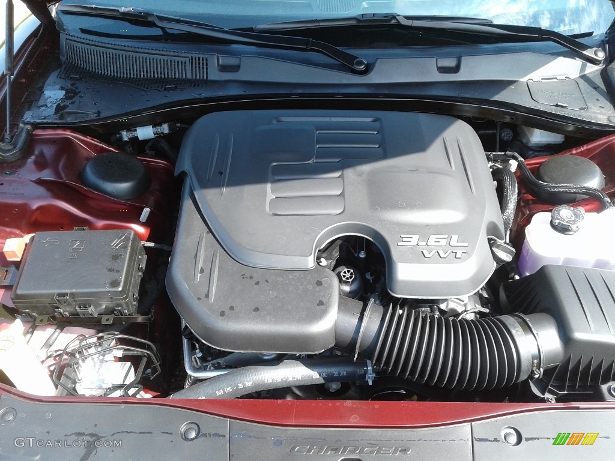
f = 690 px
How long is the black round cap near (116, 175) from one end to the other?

~15 cm.

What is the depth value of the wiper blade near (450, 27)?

~156 cm.

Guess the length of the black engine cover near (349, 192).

~65 cm.

